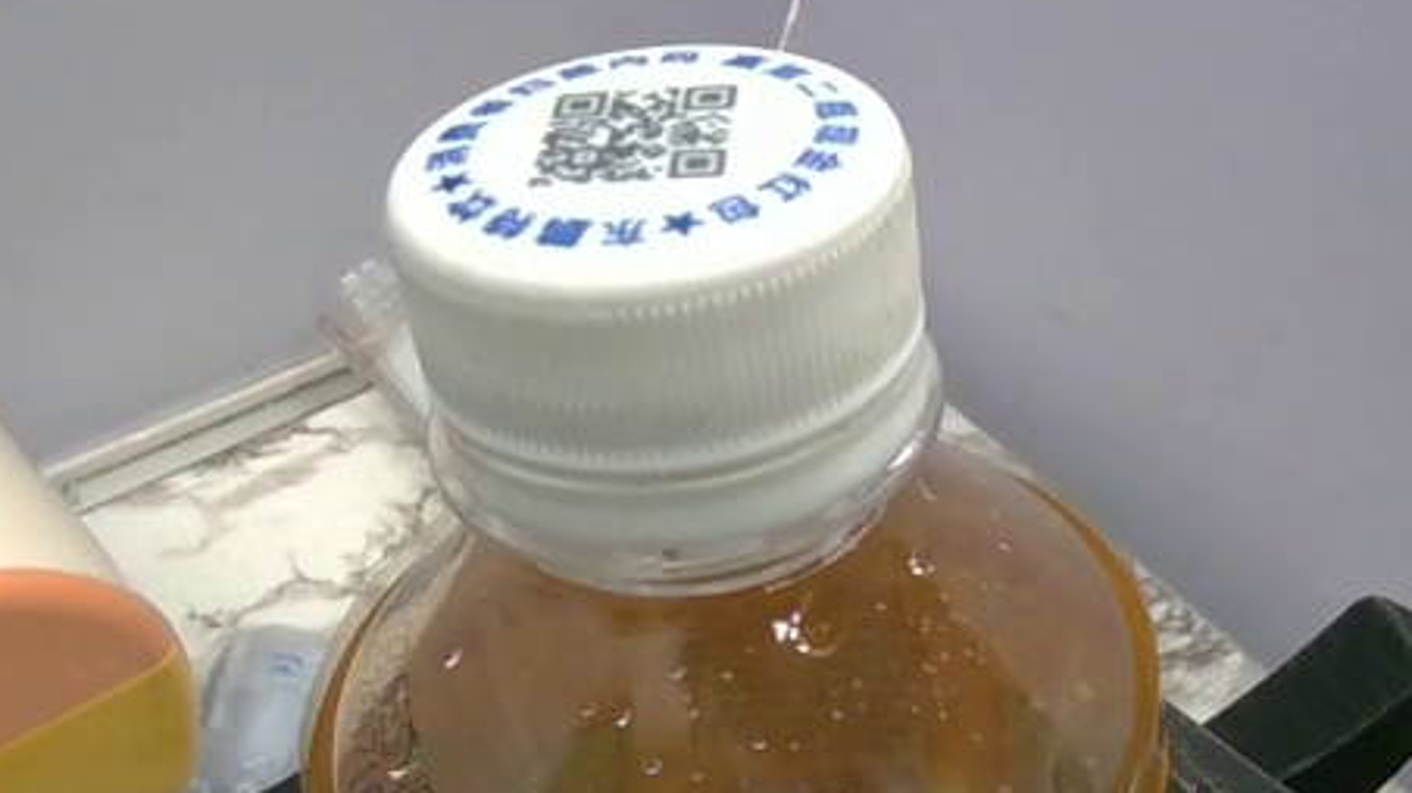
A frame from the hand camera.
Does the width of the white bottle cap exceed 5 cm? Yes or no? no
